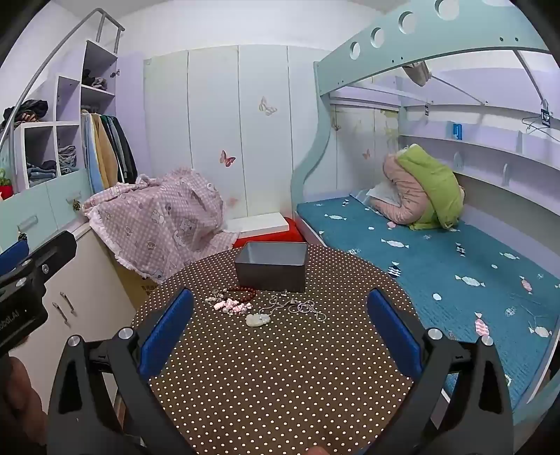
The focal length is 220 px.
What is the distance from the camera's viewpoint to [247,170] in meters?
1.641

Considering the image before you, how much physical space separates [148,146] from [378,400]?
1848 mm

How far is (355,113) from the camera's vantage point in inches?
63.65

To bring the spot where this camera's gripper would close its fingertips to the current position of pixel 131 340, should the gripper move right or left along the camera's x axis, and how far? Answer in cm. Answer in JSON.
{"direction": "left", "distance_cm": 5.7}

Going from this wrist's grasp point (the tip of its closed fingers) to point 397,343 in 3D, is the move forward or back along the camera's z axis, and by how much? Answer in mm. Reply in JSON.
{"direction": "back", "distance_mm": 58}

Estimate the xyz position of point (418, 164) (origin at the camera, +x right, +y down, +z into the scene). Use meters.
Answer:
(0.949, -0.437, 1.209)

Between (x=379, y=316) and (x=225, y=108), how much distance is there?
5.546 feet

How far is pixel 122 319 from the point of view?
92.2 cm

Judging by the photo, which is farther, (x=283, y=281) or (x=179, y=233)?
(x=179, y=233)

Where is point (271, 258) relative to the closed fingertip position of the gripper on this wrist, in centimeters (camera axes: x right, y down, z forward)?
(-2.1, 3.6, 38.3)

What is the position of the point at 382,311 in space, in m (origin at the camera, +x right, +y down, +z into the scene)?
(0.048, 0.039, 0.087)

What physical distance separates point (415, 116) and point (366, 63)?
1.103 meters

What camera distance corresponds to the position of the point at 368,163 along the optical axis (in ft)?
5.970

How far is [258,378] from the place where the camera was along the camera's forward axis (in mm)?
252

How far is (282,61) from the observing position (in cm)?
134.1

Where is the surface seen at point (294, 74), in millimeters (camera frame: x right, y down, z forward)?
(123, -1225, 1406)

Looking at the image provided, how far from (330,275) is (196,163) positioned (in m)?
1.433

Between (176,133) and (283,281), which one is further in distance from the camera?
(176,133)

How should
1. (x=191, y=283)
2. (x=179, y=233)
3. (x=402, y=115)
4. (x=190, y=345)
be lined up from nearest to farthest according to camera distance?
1. (x=190, y=345)
2. (x=191, y=283)
3. (x=179, y=233)
4. (x=402, y=115)

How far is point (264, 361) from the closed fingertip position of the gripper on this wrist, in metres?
0.222

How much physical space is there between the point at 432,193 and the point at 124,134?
2.181 m

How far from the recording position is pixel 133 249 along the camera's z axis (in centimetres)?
89.4

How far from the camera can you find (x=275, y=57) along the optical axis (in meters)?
1.319

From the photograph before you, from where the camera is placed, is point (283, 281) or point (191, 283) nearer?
point (283, 281)

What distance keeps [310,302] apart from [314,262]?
14.4 centimetres

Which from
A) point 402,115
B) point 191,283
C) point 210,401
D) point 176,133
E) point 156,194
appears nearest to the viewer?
point 210,401

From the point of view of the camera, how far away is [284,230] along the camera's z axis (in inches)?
60.47
